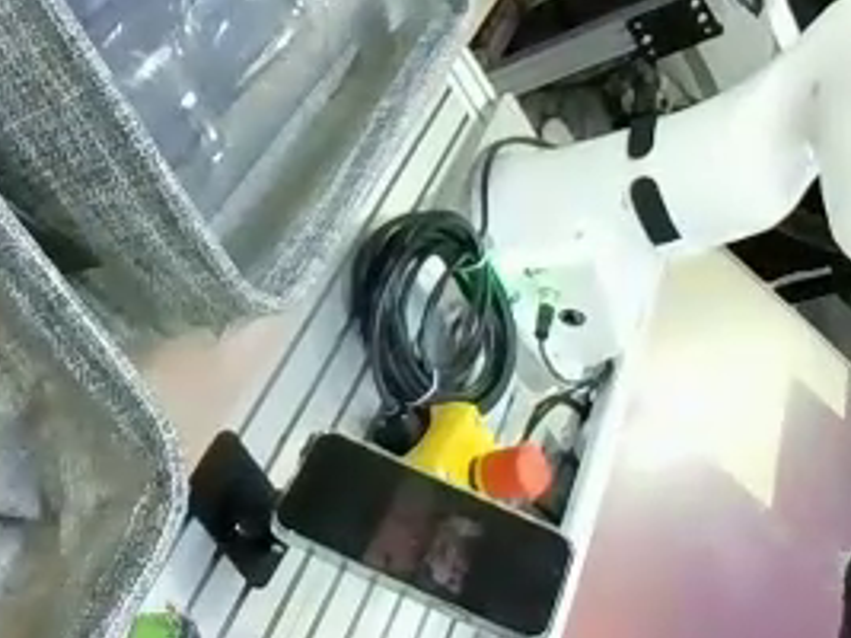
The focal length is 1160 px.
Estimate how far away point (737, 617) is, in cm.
93.3
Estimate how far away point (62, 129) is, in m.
0.348
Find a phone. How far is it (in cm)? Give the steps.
Location: (361, 508)
Edge pixels: (297, 477), (558, 596)
Apparent span = √((558 − 297)² + (596 − 477)²) = 287 px
Real span ≈ 15.7 cm
Distance = focal length × real span ÷ apparent span = 1160 × 15.7 ÷ 287 = 63.5 cm
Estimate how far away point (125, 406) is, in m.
0.347
